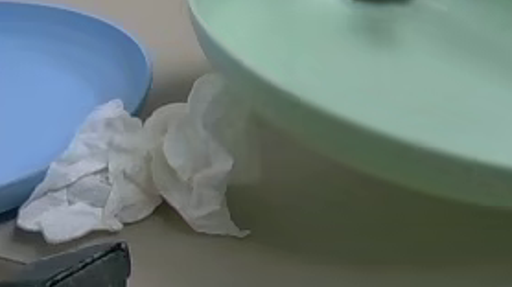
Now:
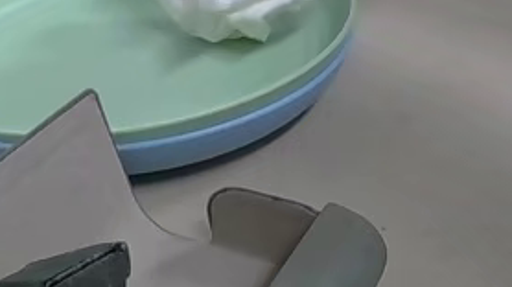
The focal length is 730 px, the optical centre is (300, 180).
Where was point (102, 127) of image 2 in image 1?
out of view
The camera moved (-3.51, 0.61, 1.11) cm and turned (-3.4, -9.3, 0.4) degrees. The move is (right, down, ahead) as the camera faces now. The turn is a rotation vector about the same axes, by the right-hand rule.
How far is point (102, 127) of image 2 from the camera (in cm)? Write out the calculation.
Same point in image 1: out of view, so can't triangulate
Estimated depth ≈ 21.5 cm
